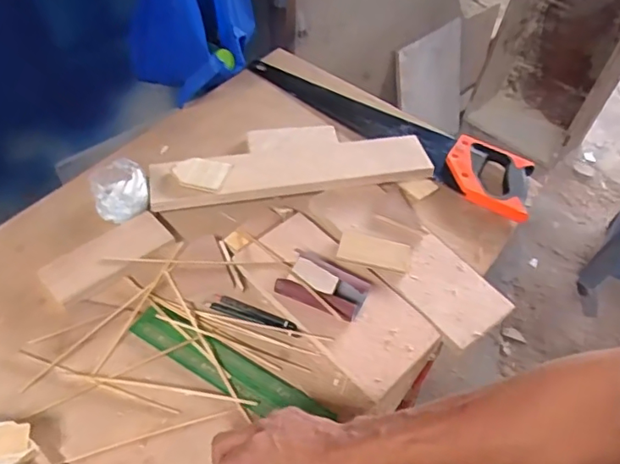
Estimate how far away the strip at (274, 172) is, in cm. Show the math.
Opposite edges: (150, 189), (426, 154)
Real size ≈ 39.9 cm
Size in pixels = √((426 - 150)² + (189 - 154)²) = 278 px
Focal length ≈ 540 px
Depth = focal length · real size / size in pixels = 540 · 39.9 / 278 = 77.5 cm
